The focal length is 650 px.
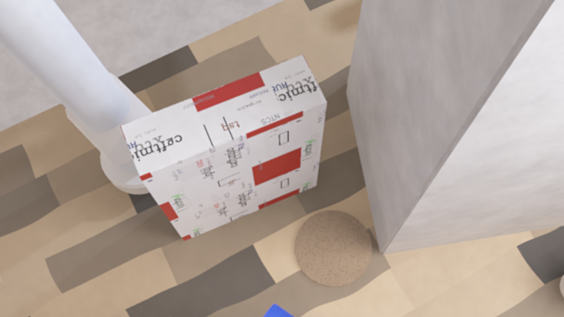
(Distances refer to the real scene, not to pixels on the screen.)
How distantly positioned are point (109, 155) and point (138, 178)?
13.9 centimetres

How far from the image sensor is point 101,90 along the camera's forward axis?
0.66 metres

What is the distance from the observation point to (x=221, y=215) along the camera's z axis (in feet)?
2.79

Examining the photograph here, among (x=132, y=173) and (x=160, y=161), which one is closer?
(x=160, y=161)

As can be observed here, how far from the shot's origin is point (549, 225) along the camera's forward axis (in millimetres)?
876

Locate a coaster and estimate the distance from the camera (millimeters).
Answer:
[333, 248], 881 millimeters

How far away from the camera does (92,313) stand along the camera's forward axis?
2.822 feet

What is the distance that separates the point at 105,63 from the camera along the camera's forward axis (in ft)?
6.08

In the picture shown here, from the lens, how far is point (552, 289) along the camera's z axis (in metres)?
0.86

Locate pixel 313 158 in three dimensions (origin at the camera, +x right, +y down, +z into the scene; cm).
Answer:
(3.8, 0.0, 79.7)

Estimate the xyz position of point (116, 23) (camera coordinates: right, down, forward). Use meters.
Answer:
(-0.481, -0.394, 1.897)

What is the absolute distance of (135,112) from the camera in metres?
0.75

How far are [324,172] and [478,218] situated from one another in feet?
0.79

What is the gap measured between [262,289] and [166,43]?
1.17 m

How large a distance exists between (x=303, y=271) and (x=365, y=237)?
0.10m

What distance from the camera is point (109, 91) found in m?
0.68

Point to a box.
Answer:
(232, 147)
